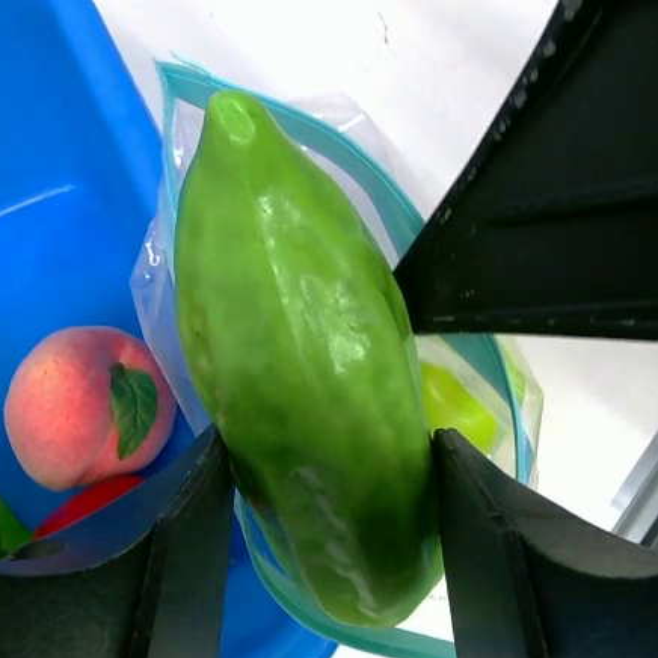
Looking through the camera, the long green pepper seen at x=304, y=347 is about 10.5 centimetres away.
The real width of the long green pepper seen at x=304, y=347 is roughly 4.6 centimetres.
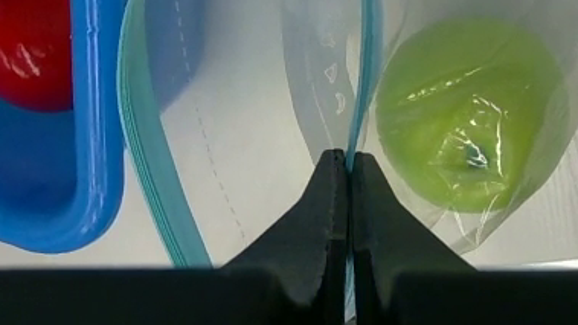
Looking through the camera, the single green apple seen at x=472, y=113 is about 23.6 centimetres away.
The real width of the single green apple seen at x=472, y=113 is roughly 7.0 centimetres.
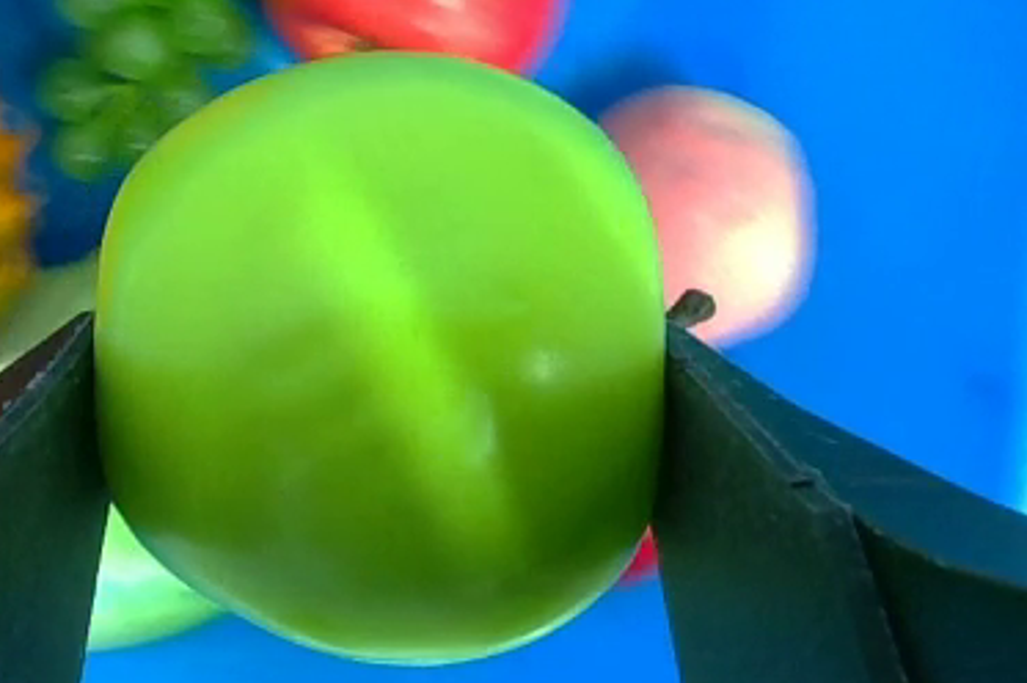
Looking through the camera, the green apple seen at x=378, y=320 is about 11.2 centimetres away.
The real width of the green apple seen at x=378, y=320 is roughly 6.3 centimetres.
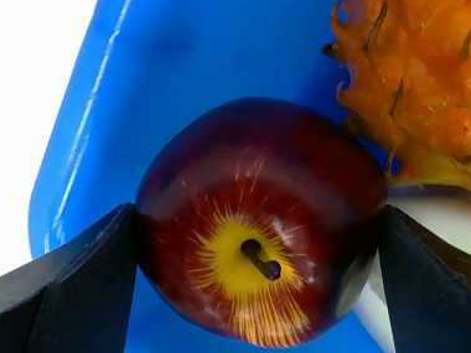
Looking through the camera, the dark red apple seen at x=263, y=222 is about 11.9 centimetres away.
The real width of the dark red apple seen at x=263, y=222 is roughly 6.6 centimetres.
